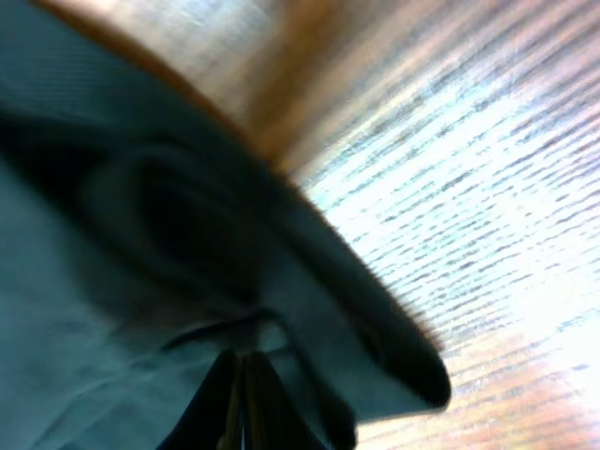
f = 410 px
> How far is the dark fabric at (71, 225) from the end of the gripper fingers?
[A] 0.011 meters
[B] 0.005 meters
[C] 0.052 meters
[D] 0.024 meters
C
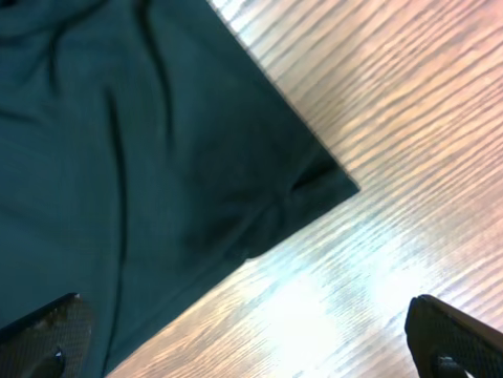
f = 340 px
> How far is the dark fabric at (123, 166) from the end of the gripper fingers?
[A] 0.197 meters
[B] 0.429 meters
A
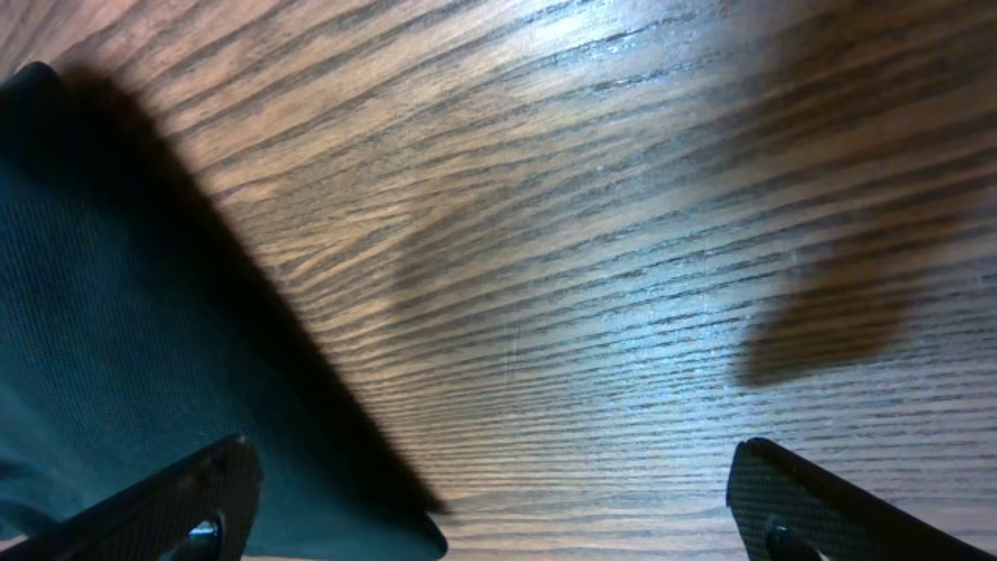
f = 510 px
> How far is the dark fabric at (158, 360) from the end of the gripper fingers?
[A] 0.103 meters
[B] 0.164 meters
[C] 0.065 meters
A
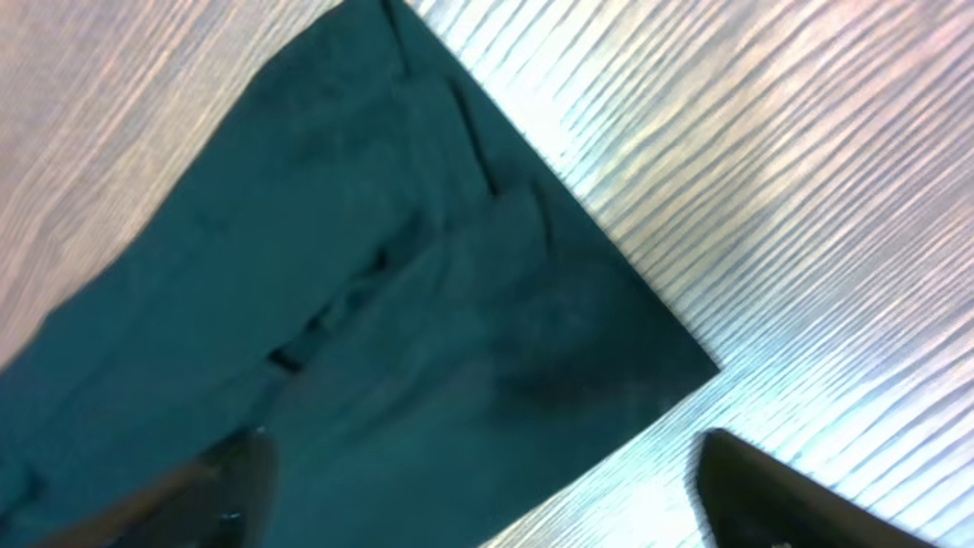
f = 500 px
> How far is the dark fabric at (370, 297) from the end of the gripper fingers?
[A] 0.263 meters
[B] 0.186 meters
B
